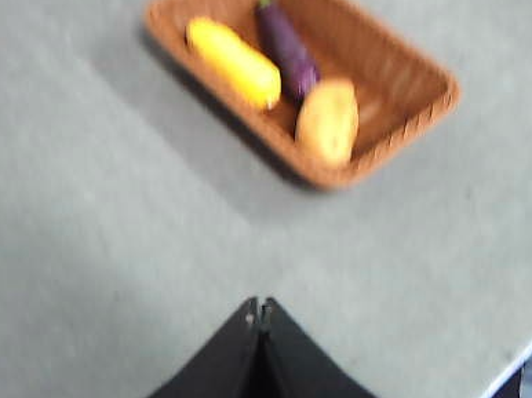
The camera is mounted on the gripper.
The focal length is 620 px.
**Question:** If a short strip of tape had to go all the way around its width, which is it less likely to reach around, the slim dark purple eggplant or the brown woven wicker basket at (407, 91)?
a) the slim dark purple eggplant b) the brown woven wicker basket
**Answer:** b

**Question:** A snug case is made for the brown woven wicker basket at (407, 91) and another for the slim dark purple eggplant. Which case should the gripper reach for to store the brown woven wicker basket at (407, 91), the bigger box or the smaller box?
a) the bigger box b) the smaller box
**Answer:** a

